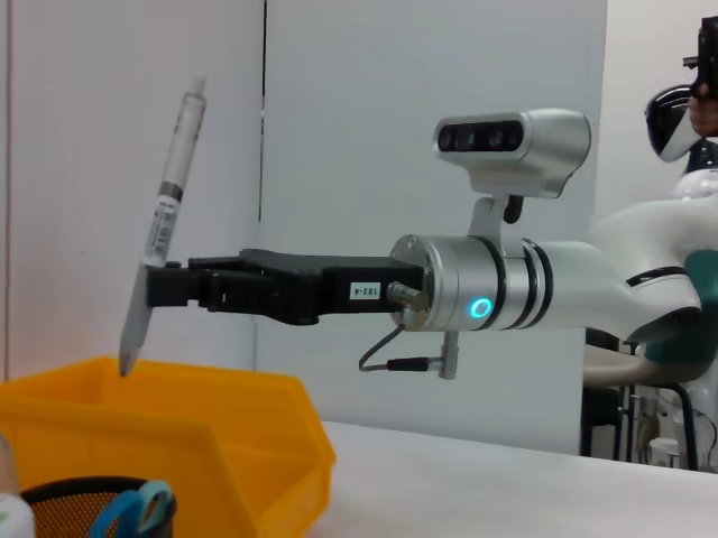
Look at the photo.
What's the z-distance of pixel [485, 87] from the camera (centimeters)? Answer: 78.1
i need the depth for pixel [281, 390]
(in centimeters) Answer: 53.5
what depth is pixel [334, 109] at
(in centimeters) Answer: 82.7
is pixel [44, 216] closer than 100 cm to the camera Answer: yes
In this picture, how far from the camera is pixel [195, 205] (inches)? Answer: 28.4
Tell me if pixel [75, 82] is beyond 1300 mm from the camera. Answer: no
